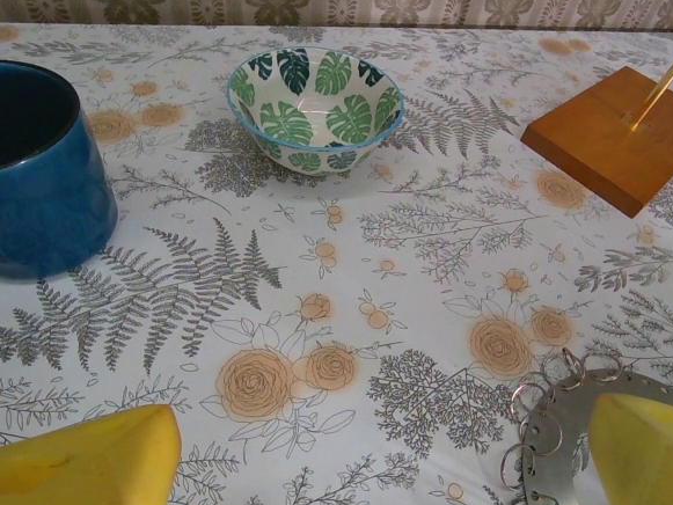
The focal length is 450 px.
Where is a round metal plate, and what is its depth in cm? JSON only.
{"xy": [551, 481], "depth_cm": 23.5}
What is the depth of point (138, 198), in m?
0.305
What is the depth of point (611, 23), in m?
0.619
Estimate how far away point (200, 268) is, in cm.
27.9
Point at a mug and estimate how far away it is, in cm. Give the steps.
Location: (58, 203)
Endpoints: (58, 75), (58, 272)
Size in the image = 272 - 75 = 197 px
Real size ≈ 10.7 cm
Distance from the camera = focal length · real size / size in the image = 450 · 10.7 / 197 = 24.4 cm
